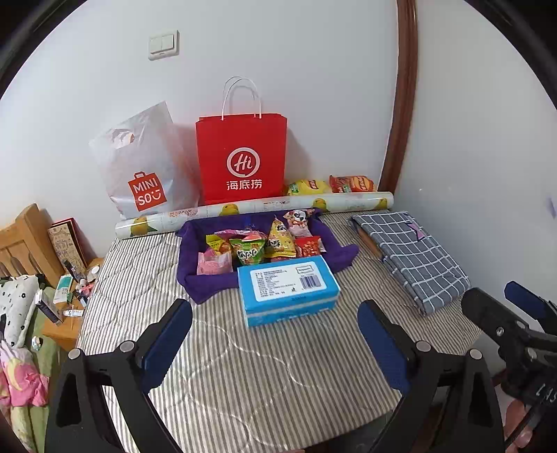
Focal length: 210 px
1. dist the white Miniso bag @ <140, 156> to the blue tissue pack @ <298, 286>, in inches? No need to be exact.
It comes to 18 in.
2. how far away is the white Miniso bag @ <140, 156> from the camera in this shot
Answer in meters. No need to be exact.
Looks like 0.40 m.
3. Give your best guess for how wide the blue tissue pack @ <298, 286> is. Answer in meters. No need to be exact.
It's about 0.10 m across.
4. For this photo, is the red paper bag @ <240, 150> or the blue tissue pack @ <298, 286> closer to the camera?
That would be the blue tissue pack.
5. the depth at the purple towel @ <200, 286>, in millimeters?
Looks like 365 mm.
